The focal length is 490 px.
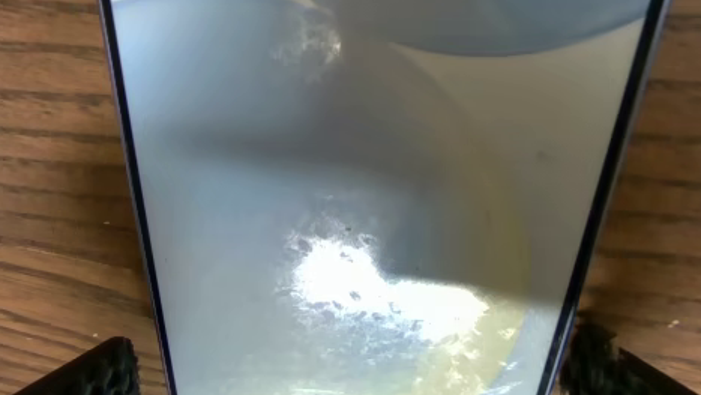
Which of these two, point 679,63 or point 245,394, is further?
point 245,394

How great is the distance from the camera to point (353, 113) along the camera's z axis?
0.254 ft

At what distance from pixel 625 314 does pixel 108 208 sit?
10.0 cm

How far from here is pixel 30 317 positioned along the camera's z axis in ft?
0.355

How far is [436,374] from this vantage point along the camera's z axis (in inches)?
3.85

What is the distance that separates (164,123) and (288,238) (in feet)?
0.096

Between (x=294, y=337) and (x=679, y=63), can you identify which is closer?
(x=679, y=63)

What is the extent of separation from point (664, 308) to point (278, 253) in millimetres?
72

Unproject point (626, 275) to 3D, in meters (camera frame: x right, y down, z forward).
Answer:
(0.049, 0.014, 0.088)

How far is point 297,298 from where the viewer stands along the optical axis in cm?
9.4

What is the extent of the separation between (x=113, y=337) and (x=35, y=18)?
0.062 metres

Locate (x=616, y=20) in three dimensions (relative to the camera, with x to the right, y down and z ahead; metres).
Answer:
(0.037, -0.025, 0.069)

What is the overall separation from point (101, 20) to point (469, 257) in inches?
2.86

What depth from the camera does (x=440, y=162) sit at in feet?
0.260

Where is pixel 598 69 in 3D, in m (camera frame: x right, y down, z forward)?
(0.036, -0.019, 0.072)

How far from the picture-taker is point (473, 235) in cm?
8.4

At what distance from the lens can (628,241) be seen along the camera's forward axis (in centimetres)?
8.5

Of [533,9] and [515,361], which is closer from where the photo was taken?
[533,9]

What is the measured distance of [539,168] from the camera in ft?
0.259

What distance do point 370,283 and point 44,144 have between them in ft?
0.213

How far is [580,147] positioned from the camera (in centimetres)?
7.7
